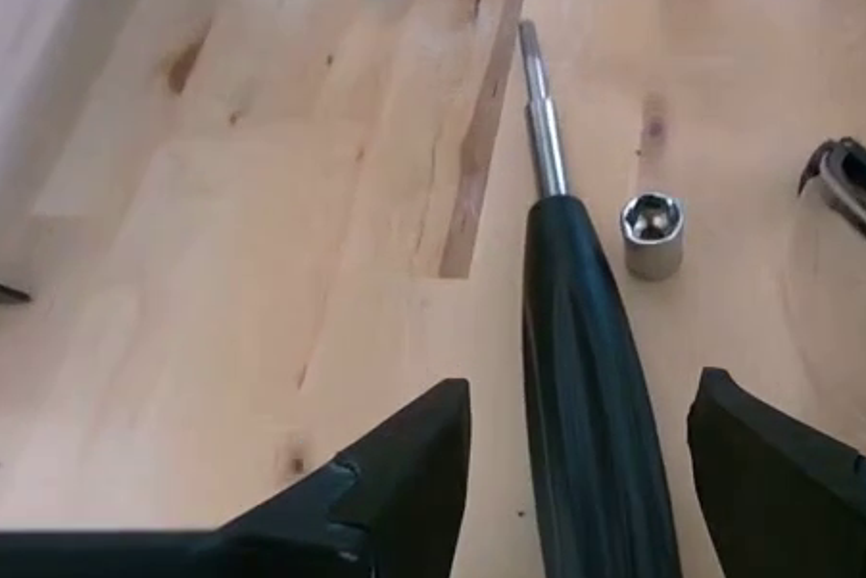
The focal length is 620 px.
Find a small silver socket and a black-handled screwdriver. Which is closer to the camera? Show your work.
Small silver socket: at (653, 214), depth ≈ 16.1 cm
Black-handled screwdriver: at (598, 461), depth ≈ 13.1 cm
Comparison: 13.1 < 16.1
Closer: black-handled screwdriver
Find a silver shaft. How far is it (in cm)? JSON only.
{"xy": [542, 112], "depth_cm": 20.0}
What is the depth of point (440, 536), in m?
0.087
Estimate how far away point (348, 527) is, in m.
0.059
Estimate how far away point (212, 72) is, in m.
0.242
